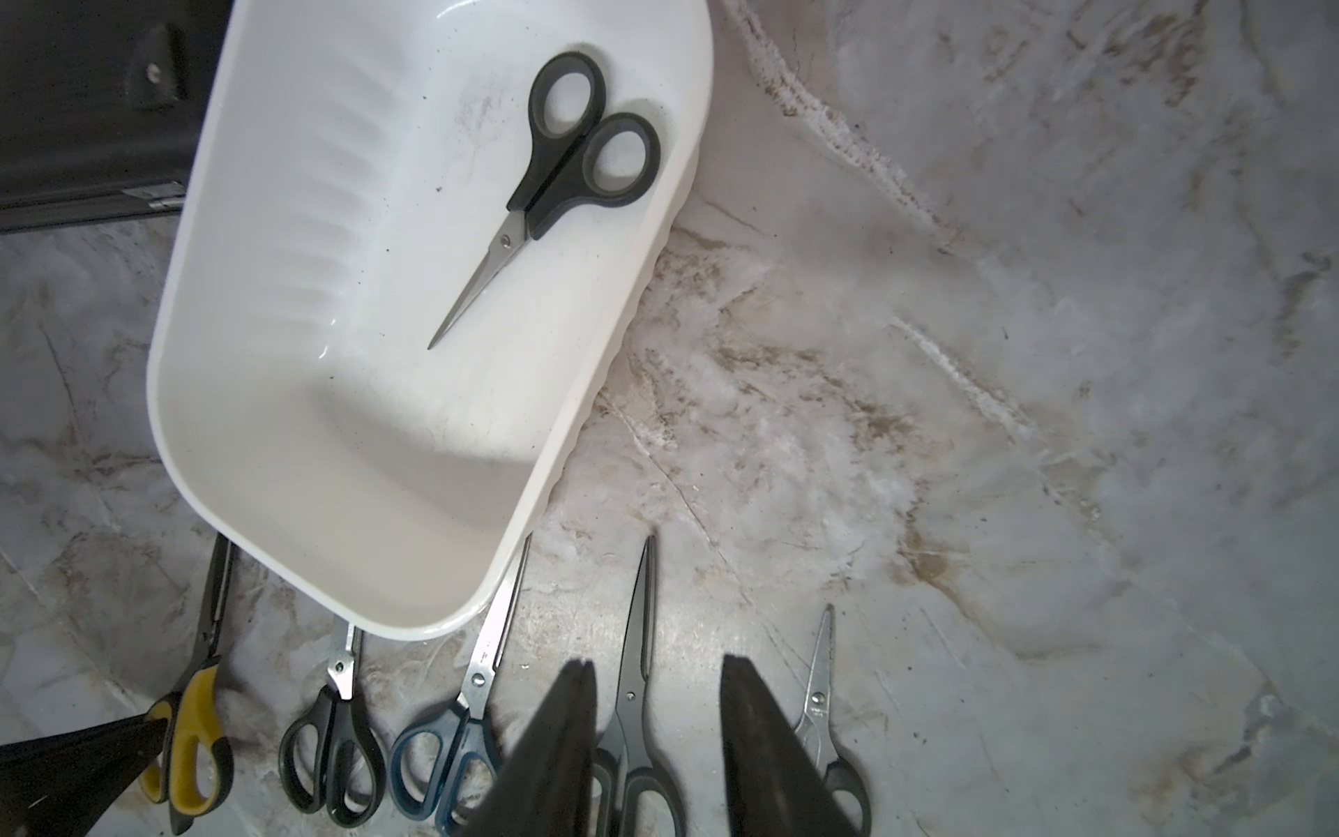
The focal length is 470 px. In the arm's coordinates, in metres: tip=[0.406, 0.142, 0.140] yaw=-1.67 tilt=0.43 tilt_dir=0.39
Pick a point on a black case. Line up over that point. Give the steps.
Black case: pixel (104, 68)
Going straight down, the gripper lands at: (720, 510)
Gap right in the image ~ -0.234 m
Gap up in the image ~ 0.168 m
Image right, in the arm's axes = (cos(yaw), sin(yaw)) = (cos(-1.67), sin(-1.67)) = (-0.099, -0.995)
Image up, in the arm's axes = (-sin(yaw), cos(yaw)) = (0.995, -0.099)
Move = gap right * image right + gap up * image up = -0.234 * (-0.099, -0.995) + 0.168 * (0.995, -0.099) = (0.190, 0.216) m
New position = tip + move = (0.406, 0.142) + (0.190, 0.216) = (0.596, 0.358) m
Length of the move = sqrt(0.190**2 + 0.216**2) = 0.288 m
Lined up before moving (within 0.02 m)? 0.288 >= 0.02, so no
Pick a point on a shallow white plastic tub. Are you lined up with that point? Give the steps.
Shallow white plastic tub: pixel (365, 455)
Going straight down, the gripper lands at: (720, 510)
Gap right in the image ~ -0.189 m
Gap up in the image ~ 0.017 m
Image right, in the arm's axes = (cos(yaw), sin(yaw)) = (cos(-1.67), sin(-1.67)) = (-0.099, -0.995)
Image up, in the arm's axes = (-sin(yaw), cos(yaw)) = (0.995, -0.099)
Move = gap right * image right + gap up * image up = -0.189 * (-0.099, -0.995) + 0.017 * (0.995, -0.099) = (0.036, 0.186) m
New position = tip + move = (0.406, 0.142) + (0.036, 0.186) = (0.442, 0.328) m
Length of the move = sqrt(0.036**2 + 0.186**2) = 0.189 m
Lined up (within 0.02 m)? 0.189 >= 0.02, so no
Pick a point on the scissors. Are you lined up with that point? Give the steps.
Scissors: pixel (560, 184)
Going straight down, the gripper lands at: (720, 510)
Gap right in the image ~ -0.069 m
Gap up in the image ~ 0.134 m
Image right, in the arm's axes = (cos(yaw), sin(yaw)) = (cos(-1.67), sin(-1.67)) = (-0.099, -0.995)
Image up, in the arm's axes = (-sin(yaw), cos(yaw)) = (0.995, -0.099)
Move = gap right * image right + gap up * image up = -0.069 * (-0.099, -0.995) + 0.134 * (0.995, -0.099) = (0.140, 0.055) m
New position = tip + move = (0.406, 0.142) + (0.140, 0.055) = (0.546, 0.197) m
Length of the move = sqrt(0.140**2 + 0.055**2) = 0.150 m
Lined up (within 0.02 m)? 0.150 >= 0.02, so no
